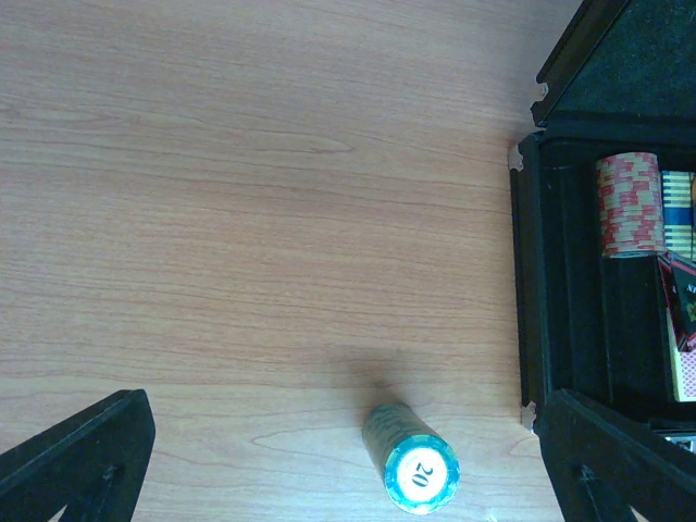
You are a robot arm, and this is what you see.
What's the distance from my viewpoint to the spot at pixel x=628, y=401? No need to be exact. Approximately 11 in.
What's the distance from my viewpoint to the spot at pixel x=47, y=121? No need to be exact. Approximately 11 in.
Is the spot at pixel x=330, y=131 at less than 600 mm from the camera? Yes.
